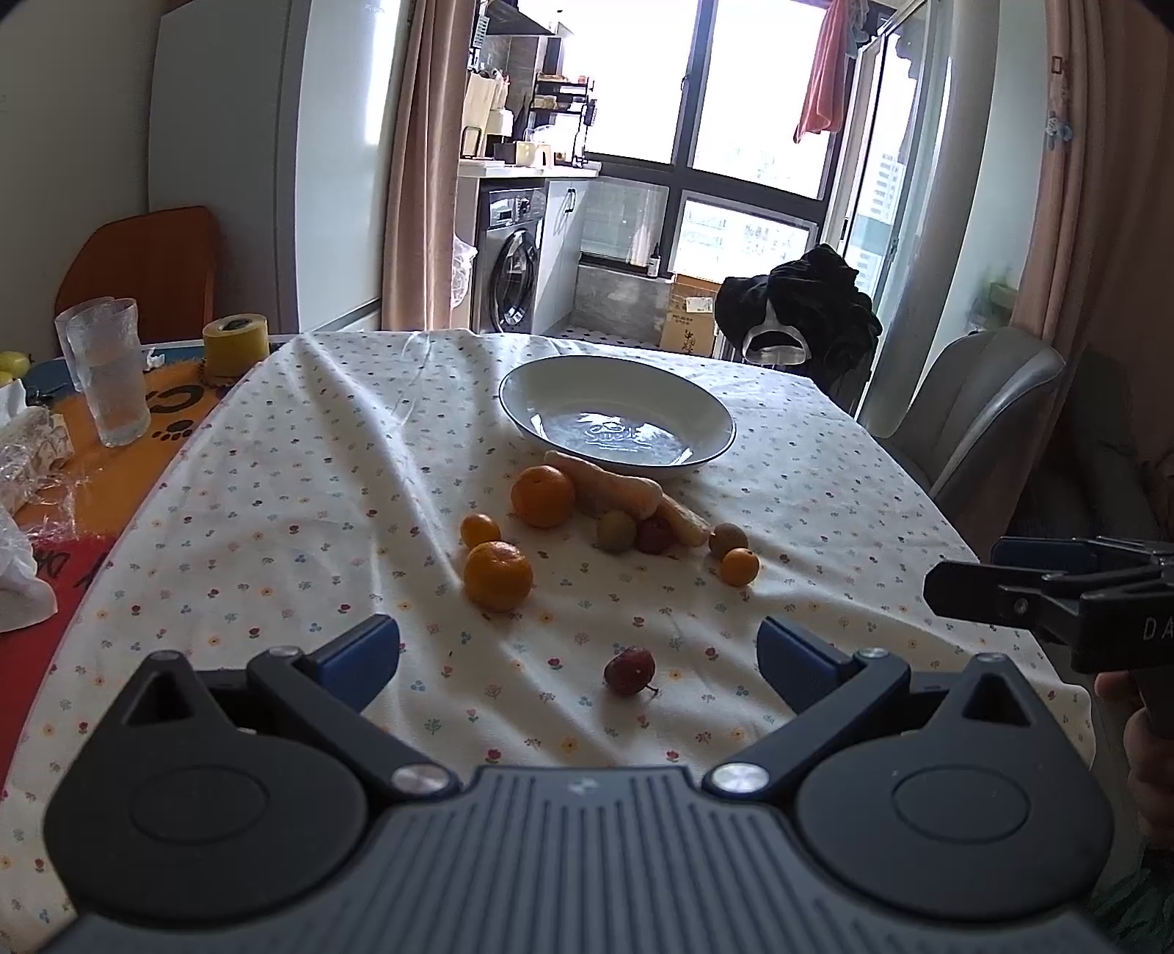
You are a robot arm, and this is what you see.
I'm trying to tell which is farther from the camera, the empty white plate or the small red fruit. Return JSON.
Answer:
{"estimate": "empty white plate"}
How much is the width of the small red fruit in inches? Return JSON.
Answer:
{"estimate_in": 1.1}
Report the point-to-point distance between the yellow tape roll near [235, 342] and the flowered cloth near [331, 470]. (in inches) Return JSON.
Answer:
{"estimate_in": 10.3}
